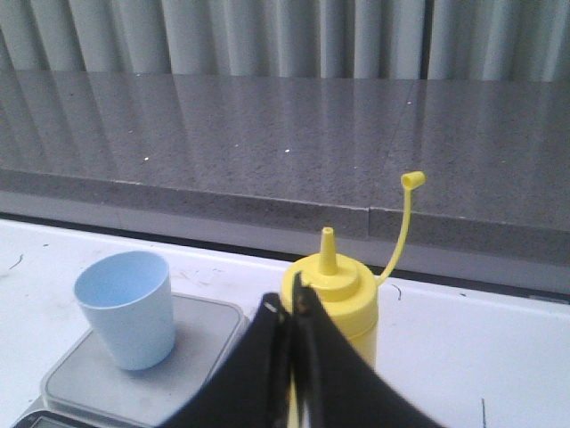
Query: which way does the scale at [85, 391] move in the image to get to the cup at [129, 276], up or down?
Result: Up
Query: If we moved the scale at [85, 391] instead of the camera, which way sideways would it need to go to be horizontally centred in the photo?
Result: Right
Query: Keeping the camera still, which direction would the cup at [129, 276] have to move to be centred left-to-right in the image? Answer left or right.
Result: Right
